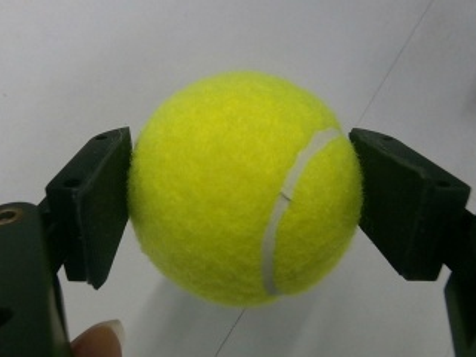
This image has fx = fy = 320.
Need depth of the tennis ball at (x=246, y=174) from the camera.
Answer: 7.7 cm
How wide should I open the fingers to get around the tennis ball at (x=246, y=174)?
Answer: 6.5 cm
